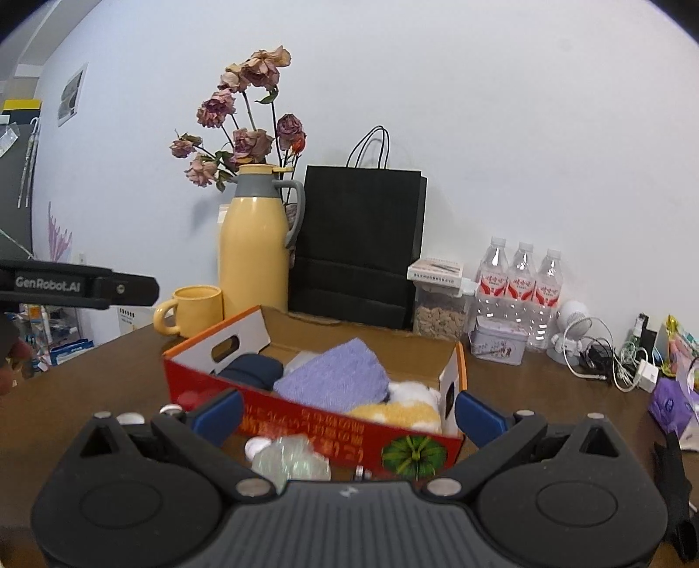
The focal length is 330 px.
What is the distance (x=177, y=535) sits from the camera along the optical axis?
3.8cm

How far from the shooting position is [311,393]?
0.36m

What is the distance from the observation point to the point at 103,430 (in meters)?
0.07

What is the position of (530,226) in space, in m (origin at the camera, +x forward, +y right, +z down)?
(0.604, 0.387, -0.189)

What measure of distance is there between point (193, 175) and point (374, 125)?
417 mm

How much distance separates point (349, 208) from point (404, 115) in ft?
0.87

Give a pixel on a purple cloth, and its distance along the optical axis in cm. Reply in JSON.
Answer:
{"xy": [337, 376], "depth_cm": 38.7}

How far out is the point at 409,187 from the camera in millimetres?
564

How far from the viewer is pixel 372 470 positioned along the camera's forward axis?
285 mm

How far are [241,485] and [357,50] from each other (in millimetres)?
877

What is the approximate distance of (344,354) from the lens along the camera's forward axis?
0.42 metres

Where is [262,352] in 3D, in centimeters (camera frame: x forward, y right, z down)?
(51.6, -14.3, 6.2)

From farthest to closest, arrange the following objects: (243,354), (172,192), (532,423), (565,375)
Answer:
(172,192) → (565,375) → (243,354) → (532,423)

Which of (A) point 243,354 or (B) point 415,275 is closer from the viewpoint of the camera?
(A) point 243,354

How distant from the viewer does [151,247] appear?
3.300 feet

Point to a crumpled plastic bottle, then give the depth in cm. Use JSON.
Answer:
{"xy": [288, 457], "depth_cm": 23.1}

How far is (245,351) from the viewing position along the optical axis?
0.48 meters

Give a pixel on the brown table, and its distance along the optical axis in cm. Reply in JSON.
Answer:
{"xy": [109, 385], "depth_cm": 36.1}

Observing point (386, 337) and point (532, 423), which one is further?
point (386, 337)

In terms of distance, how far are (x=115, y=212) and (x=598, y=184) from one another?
163.0 cm
